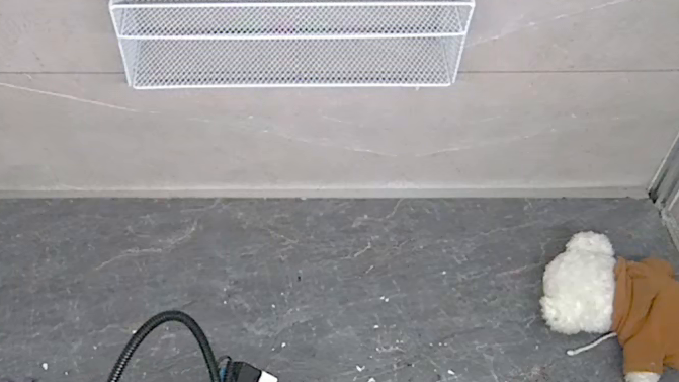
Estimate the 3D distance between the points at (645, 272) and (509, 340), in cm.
20.4
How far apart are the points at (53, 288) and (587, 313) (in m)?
0.774
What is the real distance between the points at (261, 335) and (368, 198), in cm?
32.5
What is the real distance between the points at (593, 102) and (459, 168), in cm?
22.5
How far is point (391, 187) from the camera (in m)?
1.272
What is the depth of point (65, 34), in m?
1.037
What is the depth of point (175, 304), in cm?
109.8
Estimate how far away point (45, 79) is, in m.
1.094
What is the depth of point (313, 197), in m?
1.234
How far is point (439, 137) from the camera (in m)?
1.185
